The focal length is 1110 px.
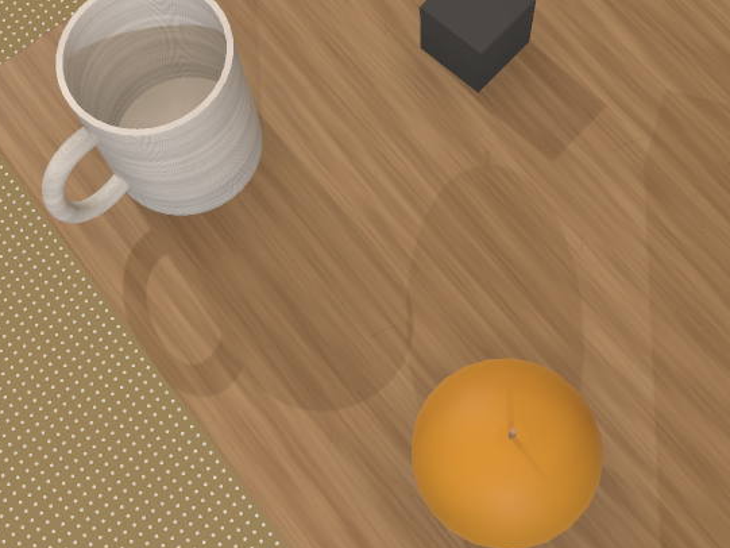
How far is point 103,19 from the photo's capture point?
509 millimetres

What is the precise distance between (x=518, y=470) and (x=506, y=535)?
0.098 feet

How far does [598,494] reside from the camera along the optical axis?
1.642 ft

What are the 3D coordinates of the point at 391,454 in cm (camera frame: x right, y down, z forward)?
(1.2, 8.3, 51.2)

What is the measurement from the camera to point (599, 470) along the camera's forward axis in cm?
45.8

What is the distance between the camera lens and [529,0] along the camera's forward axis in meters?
0.54

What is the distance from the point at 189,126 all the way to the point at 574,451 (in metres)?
0.21

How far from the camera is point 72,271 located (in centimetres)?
132.9

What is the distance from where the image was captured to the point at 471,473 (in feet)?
1.44

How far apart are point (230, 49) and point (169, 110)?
0.325 feet

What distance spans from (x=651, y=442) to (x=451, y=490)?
115 millimetres

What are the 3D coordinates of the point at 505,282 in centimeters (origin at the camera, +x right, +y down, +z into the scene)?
(6.7, 0.4, 53.6)

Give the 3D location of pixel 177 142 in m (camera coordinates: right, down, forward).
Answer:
(-0.082, -0.057, 0.484)

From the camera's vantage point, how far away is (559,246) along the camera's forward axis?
1.773ft

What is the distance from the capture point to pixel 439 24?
0.54 metres

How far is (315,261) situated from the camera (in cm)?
54.5

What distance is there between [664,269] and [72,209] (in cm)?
28.1
